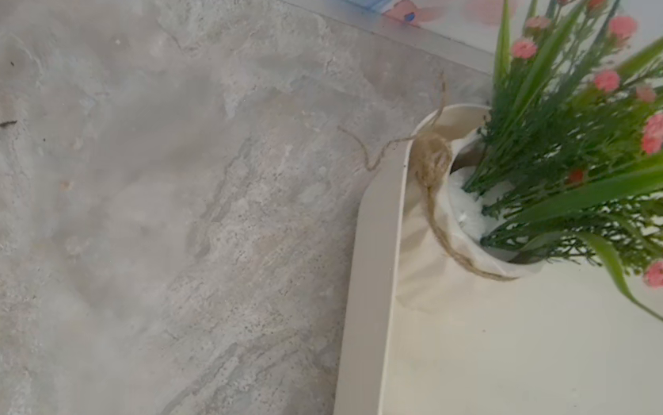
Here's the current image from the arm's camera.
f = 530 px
Q: Depth to the spot at pixel (490, 1), please. Measure in cm. No need to be exact.
A: 51 centimeters
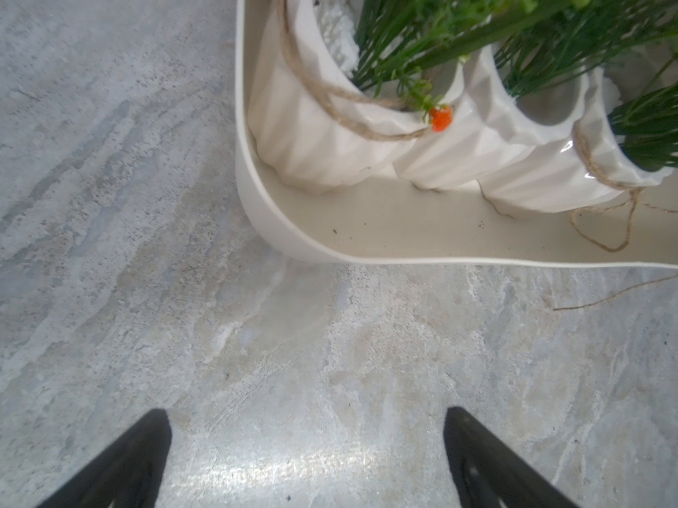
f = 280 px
Q: Depth to the spot at pixel (121, 40), please. Measure in cm. No need to be exact.
A: 14 centimeters
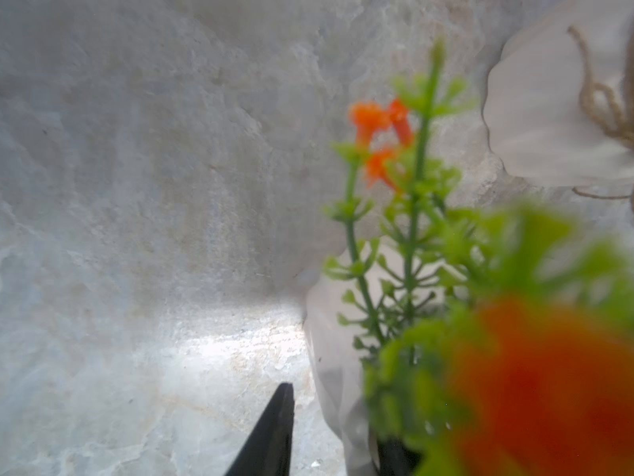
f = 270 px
Q: Depth to the spot at pixel (243, 327), please. Measure in cm. No need to be exact.
A: 15 centimeters
